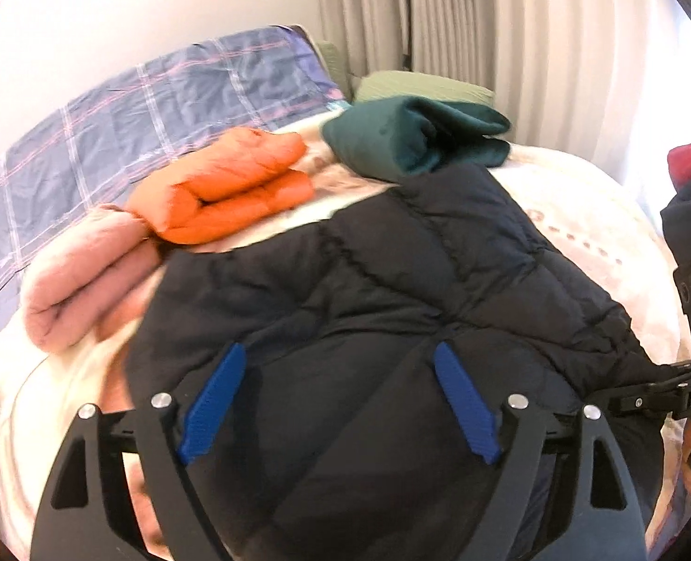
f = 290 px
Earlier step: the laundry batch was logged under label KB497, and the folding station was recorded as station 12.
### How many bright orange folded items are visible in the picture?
There is one bright orange folded item.

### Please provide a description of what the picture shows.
The picture shows a gripper with blue-padded fingers at a black quilted item on a bed, with folded pink, orange and dark green items behind it and curtains in the background.

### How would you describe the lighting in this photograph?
The scene is brightly lit, with especially strong light on the right side.

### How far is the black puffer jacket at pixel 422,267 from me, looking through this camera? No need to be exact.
15 centimeters

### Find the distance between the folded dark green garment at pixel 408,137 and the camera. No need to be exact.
31 centimeters

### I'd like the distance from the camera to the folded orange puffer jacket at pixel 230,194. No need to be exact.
30 centimeters

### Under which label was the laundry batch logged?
The laundry batch was logged under label KB497.

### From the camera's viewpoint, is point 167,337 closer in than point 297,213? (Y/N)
Y

